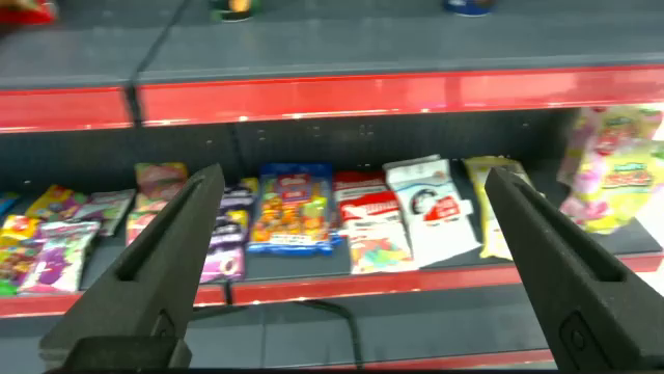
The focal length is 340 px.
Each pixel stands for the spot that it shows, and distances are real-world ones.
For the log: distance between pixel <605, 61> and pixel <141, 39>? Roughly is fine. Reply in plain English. Roughly 0.52 m in a straight line.
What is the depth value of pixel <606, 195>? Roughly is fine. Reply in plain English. That's 0.66 m.
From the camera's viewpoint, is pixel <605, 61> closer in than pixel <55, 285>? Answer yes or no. yes
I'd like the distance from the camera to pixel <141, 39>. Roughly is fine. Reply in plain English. I'd say 0.41 m.
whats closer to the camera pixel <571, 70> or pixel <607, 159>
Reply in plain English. Pixel <571, 70>, it seems.
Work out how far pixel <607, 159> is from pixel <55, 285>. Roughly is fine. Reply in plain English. I'd say 1.05 m.
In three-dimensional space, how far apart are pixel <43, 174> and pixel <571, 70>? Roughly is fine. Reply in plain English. 1.02 m
